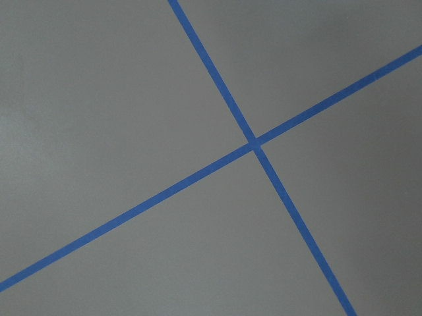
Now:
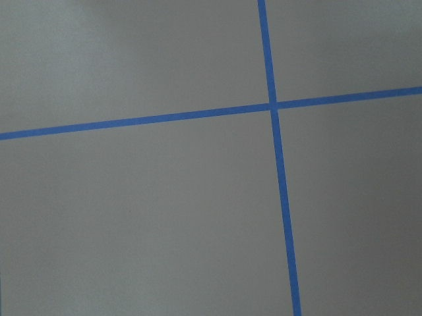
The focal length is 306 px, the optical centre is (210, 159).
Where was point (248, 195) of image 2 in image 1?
[268, 248]
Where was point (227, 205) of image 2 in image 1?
[251, 267]
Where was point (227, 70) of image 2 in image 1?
[189, 126]
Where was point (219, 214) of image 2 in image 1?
[247, 281]
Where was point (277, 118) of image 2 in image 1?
[263, 155]
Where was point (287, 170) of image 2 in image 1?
[296, 204]
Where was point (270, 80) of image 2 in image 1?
[239, 118]
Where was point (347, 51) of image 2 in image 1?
[305, 53]
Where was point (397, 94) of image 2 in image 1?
[374, 78]
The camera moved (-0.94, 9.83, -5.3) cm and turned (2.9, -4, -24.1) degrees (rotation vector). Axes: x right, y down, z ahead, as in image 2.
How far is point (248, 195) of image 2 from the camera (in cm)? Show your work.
Match in image 1: (268, 248)
Lens distortion: small
Corrected for the turn = (268, 248) rotated by (-2.9, 4, 24.1) degrees = (245, 287)
Disparity in y = 287 - 195 = 92 px
Pixels from centre = 287 - 159 = 128 px
Depth = (focal length × move down - pixels from centre × move ahead) / disparity = (306 × 9.83 - 128 × (-5.3)) / 92 = (3007.98 - (-678.4)) / 92 = 3686.38 / 92 = 40.1 cm
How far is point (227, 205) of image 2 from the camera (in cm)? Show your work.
Match in image 1: (251, 267)
Lens distortion: small
Corrected for the turn = (251, 267) rotated by (-2.9, 4, 24.1) degrees = (221, 297)
Disparity in y = 297 - 205 = 92 px
Pixels from centre = 297 - 159 = 138 px
Depth = (focal length × move down - pixels from centre × move ahead) / disparity = (306 × 9.83 - 138 × (-5.3)) / 92 = (3007.98 - (-731.4)) / 92 = 3739.38 / 92 = 40.6 cm
